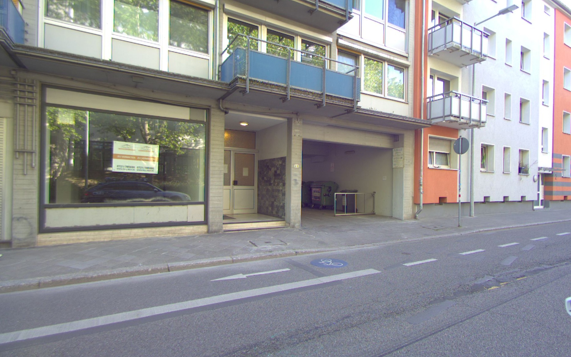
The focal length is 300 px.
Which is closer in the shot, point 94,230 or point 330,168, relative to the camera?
point 94,230

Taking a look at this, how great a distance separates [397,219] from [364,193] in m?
2.63

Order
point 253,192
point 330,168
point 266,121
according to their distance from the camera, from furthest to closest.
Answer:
1. point 330,168
2. point 253,192
3. point 266,121

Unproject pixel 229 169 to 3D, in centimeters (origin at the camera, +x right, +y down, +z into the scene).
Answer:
(-205, -30, 1108)

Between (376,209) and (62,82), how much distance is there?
11731mm

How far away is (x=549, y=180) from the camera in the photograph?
1854cm

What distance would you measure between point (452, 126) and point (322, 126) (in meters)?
6.77

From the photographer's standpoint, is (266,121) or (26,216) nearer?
(26,216)

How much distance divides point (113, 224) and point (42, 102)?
2925 mm

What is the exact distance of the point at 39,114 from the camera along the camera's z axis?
6.48m

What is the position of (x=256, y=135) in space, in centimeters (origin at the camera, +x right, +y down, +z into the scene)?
(-110, -158, 1158)

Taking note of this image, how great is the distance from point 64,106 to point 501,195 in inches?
755

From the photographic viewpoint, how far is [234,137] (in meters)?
11.2

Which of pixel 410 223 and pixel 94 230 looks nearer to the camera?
pixel 94 230

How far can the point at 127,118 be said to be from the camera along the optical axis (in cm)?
783

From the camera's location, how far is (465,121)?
12.1 m

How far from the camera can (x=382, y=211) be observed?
1309 centimetres

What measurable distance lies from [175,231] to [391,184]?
8721 millimetres

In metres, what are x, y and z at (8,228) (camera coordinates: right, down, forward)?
(-5.66, 0.98, 6.20)

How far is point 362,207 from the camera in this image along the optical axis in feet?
43.9

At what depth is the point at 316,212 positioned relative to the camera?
43.1 ft

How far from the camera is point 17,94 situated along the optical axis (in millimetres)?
6181

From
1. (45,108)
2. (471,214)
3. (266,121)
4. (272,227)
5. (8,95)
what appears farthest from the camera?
(471,214)
